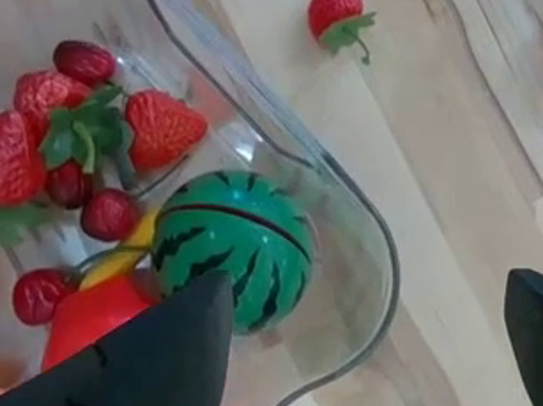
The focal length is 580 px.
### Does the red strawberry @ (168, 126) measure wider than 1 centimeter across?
Yes.

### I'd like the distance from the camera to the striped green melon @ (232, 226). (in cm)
Roughly 20.1 centimeters from the viewpoint.

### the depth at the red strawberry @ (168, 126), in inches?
It's 9.0 inches away.

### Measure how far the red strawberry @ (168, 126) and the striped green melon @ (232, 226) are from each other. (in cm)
Approximately 5.6 centimeters.

